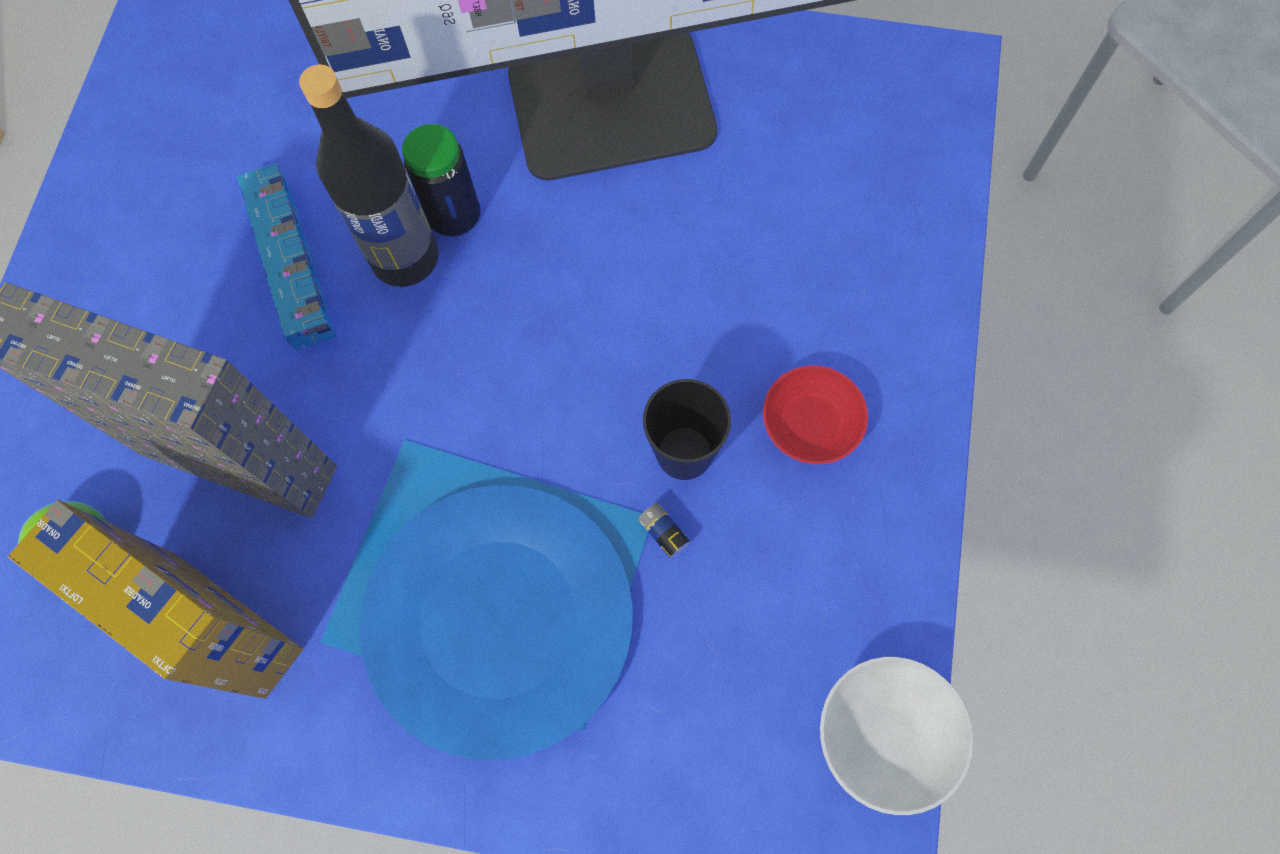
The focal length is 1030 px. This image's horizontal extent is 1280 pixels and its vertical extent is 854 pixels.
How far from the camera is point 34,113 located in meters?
2.218

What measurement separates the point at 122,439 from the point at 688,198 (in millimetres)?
631

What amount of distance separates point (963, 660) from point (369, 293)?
1.238 meters

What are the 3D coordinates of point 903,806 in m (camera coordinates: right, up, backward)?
(0.231, -0.333, -0.906)

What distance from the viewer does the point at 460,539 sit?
40.04 inches

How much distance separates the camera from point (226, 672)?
34.27 inches

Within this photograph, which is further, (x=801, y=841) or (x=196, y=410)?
(x=801, y=841)

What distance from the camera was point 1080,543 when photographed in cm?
187.5

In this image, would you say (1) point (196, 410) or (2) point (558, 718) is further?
(2) point (558, 718)

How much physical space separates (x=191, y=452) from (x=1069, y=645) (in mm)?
1515

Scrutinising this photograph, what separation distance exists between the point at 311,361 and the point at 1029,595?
1.341m

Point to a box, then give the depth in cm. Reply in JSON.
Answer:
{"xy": [286, 257], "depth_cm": 109.1}

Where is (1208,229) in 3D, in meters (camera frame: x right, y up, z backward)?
(1.144, 0.397, -2.074)

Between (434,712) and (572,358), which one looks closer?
(434,712)

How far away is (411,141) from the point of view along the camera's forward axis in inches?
40.29

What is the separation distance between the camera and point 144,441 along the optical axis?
37.05 inches

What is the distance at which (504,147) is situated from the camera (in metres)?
1.173

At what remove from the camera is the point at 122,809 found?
1759mm

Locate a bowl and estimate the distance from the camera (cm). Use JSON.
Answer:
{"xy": [815, 414], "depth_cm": 105.8}
